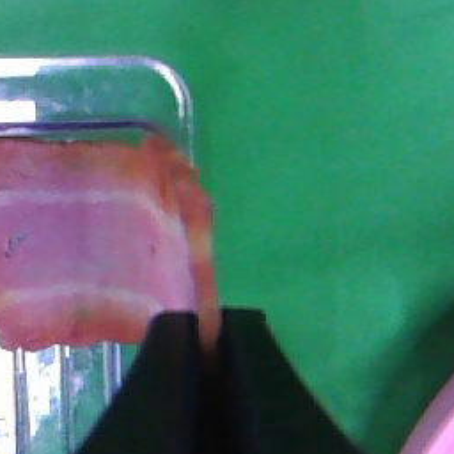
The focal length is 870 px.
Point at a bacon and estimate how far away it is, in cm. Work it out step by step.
Location: (75, 240)
Edge pixels: (70, 142), (78, 344)
Apparent span = √((78 − 70)² + (344 − 142)²) = 202 px
Real span ≈ 4.7 cm
Depth = focal length × real span ÷ apparent span = 870 × 4.7 ÷ 202 = 20.2 cm
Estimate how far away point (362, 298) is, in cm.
21.4
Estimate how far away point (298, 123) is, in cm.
20.8
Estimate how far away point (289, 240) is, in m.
0.211
